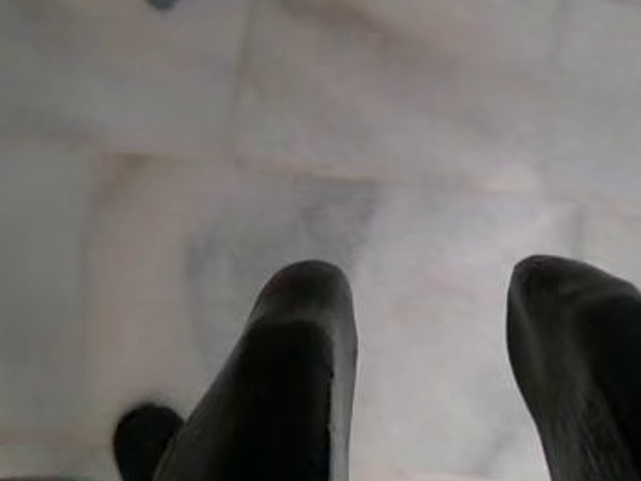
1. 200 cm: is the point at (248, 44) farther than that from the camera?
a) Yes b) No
b
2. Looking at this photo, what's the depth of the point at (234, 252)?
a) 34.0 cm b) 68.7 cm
b
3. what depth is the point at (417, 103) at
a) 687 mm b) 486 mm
a
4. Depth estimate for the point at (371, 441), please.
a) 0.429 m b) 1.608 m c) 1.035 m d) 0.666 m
d
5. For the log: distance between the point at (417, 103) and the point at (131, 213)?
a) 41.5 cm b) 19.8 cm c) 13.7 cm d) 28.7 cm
d
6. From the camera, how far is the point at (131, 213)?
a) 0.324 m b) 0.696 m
b
